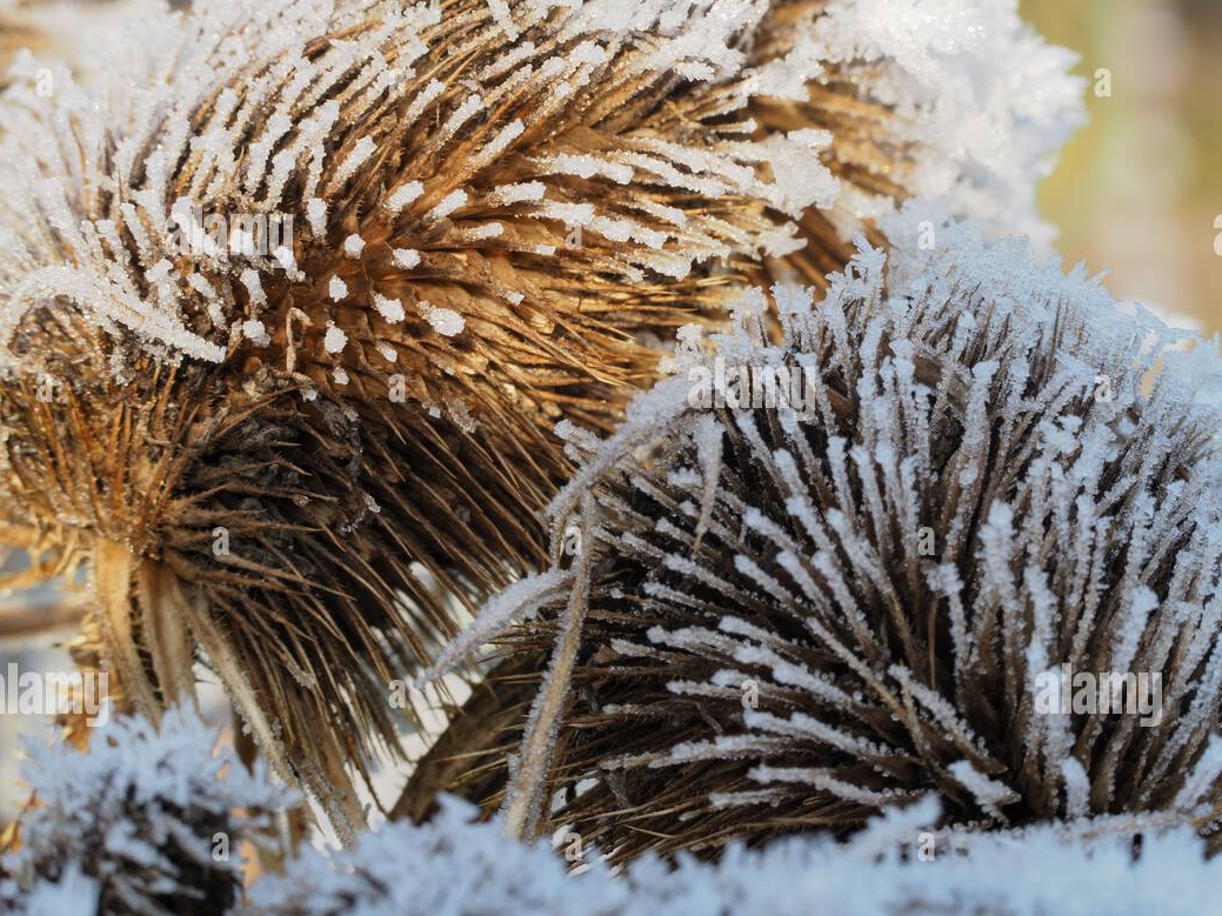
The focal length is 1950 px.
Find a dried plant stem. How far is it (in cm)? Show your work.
Position in the image: (548, 706)
Opposite edges: (518, 837), (592, 500)
Apparent span = √((592 - 518)² + (837 - 500)²) = 345 px
True span ≈ 1.8 cm
Depth = focal length · true span / apparent span = 1950 · 1.8 / 345 = 10.2 cm
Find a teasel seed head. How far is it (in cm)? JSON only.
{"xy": [935, 586], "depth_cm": 9.6}
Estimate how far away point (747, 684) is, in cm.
9.8
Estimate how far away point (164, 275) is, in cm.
10.8
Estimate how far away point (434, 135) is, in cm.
11.1
